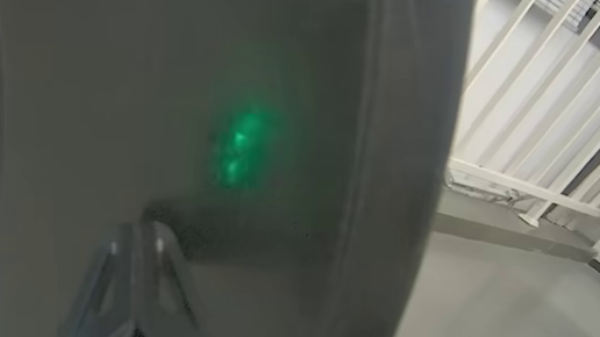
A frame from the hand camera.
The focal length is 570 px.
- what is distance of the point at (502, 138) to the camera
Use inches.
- Around 87.3in.
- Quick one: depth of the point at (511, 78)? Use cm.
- It's roughly 207.6cm from the lens.
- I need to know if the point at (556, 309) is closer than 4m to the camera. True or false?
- true
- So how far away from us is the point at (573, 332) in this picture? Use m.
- 1.802m, roughly.
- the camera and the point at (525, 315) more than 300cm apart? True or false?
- false
